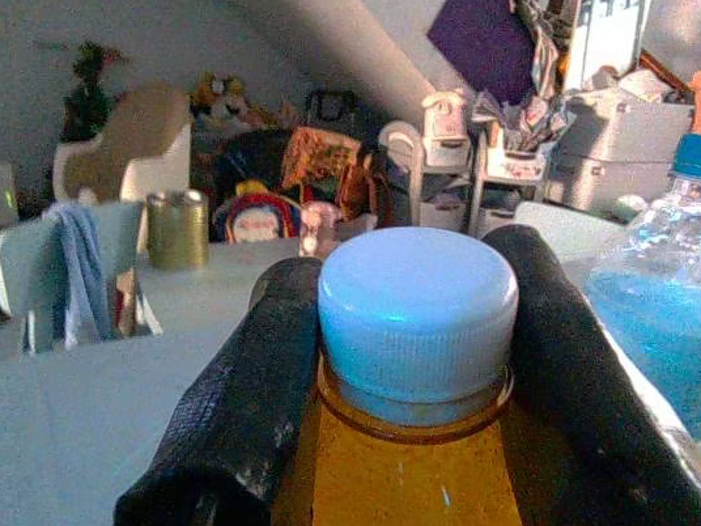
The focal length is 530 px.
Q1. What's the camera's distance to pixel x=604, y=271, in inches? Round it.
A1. 9 inches

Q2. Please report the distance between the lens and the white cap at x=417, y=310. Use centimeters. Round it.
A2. 7 centimeters

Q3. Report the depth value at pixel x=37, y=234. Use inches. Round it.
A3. 40 inches

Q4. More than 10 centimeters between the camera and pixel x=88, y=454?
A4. yes

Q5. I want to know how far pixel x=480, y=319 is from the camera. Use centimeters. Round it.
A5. 7 centimeters

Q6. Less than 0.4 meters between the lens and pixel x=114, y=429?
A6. yes

